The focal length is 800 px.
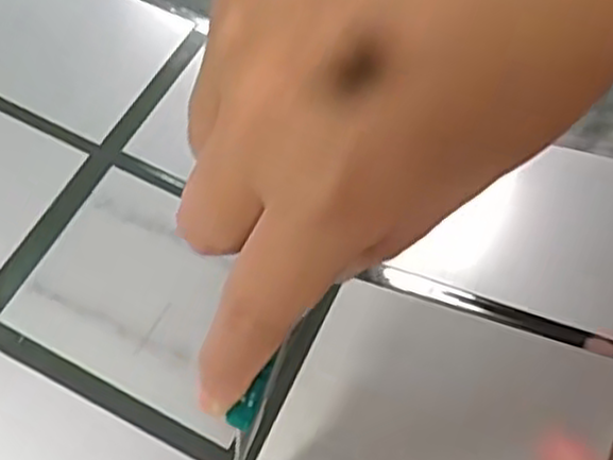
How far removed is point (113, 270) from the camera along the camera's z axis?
0.304 meters

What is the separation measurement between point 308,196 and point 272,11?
38 millimetres

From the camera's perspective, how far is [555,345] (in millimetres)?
280

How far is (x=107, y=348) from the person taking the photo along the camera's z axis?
0.287 m

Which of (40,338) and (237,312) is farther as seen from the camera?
(40,338)

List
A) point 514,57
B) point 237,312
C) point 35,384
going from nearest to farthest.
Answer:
point 514,57, point 237,312, point 35,384

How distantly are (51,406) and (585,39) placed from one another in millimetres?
213

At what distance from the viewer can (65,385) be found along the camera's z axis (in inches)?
11.00

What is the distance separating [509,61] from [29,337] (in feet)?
0.689

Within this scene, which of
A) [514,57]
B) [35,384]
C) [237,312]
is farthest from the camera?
[35,384]

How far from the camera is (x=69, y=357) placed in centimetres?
28.5

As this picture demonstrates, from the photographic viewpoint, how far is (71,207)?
1.042 ft

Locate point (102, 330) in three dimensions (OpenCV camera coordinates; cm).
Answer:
(-7.6, 3.8, 29.1)

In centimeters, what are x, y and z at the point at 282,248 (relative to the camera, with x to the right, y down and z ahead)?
(-0.5, 0.4, 16.8)

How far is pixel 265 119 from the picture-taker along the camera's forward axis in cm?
16.0

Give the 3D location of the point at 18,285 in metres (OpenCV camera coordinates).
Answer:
(-0.112, 0.022, 0.299)

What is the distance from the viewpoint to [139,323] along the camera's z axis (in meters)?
0.295

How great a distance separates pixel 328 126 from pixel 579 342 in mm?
164

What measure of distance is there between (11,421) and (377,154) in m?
0.188

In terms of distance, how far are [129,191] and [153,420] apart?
0.312 ft

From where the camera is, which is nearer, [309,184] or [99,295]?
[309,184]

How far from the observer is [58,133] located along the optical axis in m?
0.332
